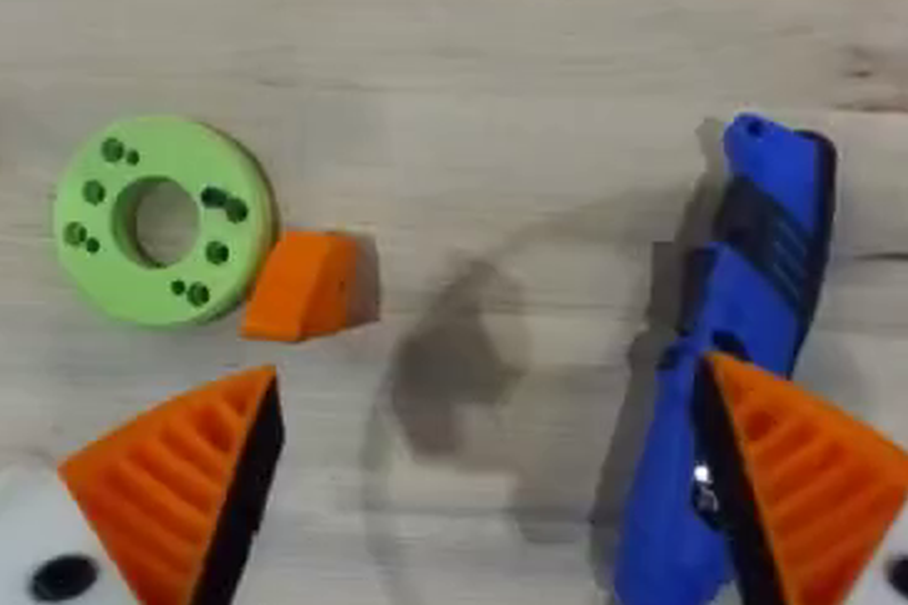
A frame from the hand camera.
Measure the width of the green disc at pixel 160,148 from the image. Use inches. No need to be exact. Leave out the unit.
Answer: 4
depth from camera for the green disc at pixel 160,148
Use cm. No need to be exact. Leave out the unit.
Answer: 37
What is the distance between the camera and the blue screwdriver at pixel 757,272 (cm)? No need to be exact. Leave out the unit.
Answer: 34
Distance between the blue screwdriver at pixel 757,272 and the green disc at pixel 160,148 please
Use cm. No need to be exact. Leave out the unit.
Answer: 24
